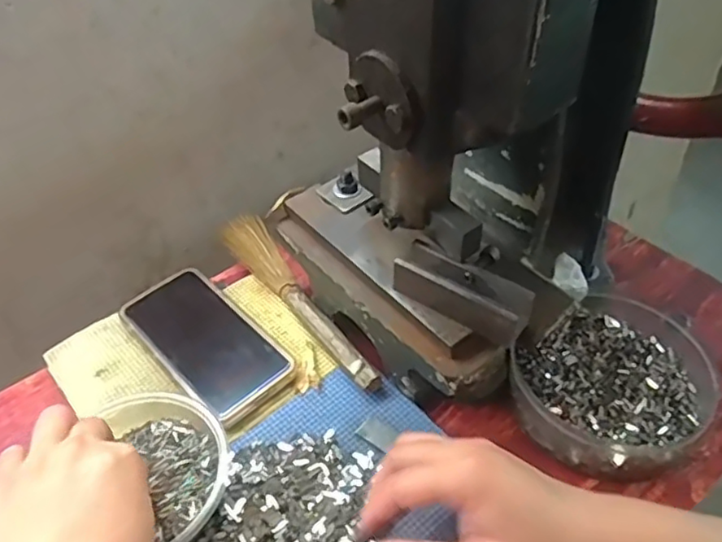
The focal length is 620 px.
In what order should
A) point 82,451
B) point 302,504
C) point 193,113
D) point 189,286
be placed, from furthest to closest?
point 193,113
point 189,286
point 302,504
point 82,451

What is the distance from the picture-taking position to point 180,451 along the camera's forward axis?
40.8cm

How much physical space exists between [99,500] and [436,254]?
0.808 ft

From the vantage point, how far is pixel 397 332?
0.43m

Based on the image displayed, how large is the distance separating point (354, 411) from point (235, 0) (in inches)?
15.29

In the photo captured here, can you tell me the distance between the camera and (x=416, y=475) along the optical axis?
0.33 metres

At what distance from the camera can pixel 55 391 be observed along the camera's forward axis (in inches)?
19.18

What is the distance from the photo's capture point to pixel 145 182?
2.102ft

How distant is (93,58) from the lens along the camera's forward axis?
1.786ft

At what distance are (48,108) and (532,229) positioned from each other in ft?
1.40

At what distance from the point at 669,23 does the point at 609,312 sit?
578 mm

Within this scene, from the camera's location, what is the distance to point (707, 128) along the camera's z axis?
18.41 inches

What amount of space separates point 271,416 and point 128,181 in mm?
313

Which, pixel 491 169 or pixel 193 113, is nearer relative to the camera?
pixel 491 169

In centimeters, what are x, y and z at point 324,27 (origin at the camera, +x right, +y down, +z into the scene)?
(-2.4, -15.9, 40.3)

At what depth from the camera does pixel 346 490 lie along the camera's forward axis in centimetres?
40.4

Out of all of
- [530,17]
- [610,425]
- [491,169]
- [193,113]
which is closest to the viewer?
[530,17]

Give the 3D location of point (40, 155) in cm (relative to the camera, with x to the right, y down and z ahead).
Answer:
(-29.5, -10.6, 56.8)

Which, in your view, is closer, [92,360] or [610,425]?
[610,425]

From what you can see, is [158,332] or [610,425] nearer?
[610,425]

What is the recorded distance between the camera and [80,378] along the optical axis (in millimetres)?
490

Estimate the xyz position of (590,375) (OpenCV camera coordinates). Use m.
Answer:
(0.170, 0.078, 0.459)

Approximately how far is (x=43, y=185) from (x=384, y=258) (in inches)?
14.00
